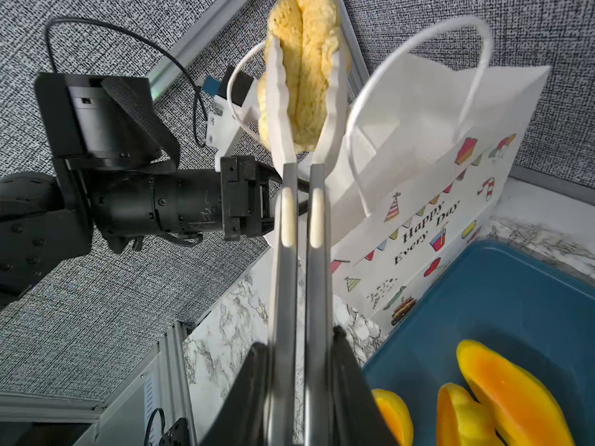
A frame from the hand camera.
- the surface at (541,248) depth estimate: 34.4 cm
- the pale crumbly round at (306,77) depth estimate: 13.3 cm
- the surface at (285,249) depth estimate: 8.8 cm
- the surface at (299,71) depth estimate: 13.4 cm
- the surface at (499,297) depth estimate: 33.9 cm
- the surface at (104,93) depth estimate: 16.5 cm
